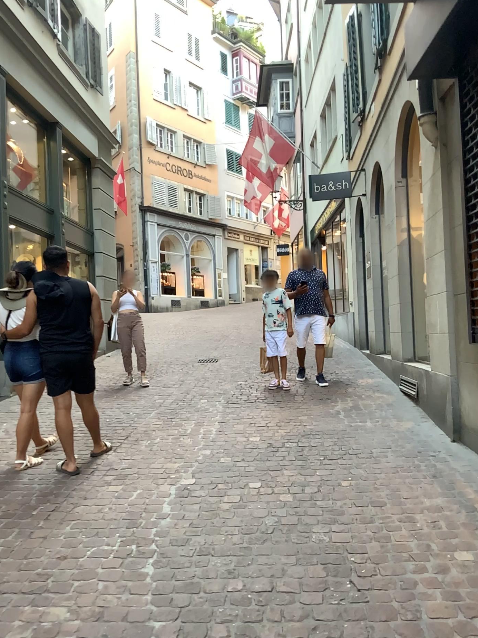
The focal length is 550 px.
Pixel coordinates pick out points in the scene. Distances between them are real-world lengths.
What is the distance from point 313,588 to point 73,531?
4.51ft

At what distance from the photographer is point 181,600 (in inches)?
89.5

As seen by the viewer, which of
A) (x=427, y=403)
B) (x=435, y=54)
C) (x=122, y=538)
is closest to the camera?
(x=122, y=538)

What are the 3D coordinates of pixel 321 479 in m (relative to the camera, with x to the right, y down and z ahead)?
(0.53, 1.03, 3.55)

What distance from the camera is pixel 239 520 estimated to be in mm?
3003

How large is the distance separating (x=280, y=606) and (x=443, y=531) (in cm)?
101

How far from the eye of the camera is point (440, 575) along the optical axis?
7.78 feet

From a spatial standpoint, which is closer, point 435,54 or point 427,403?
point 435,54

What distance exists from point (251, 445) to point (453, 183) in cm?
252

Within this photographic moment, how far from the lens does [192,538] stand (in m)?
2.81

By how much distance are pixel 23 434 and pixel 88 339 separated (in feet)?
3.04

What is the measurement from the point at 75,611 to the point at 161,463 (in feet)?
5.92

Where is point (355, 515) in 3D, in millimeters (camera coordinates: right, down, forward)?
(628, 1059, 2987)

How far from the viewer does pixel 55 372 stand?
13.2 ft

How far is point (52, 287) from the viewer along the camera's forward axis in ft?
13.0

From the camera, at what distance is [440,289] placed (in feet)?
14.3

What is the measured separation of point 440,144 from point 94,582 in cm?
376

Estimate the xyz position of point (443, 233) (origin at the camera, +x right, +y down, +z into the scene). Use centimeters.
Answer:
(158, -67, 429)

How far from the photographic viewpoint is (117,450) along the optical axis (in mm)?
4381

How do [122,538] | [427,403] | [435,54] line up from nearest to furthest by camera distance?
1. [122,538]
2. [435,54]
3. [427,403]

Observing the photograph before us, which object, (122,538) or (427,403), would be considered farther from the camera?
(427,403)

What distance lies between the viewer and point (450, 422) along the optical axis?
4297 mm
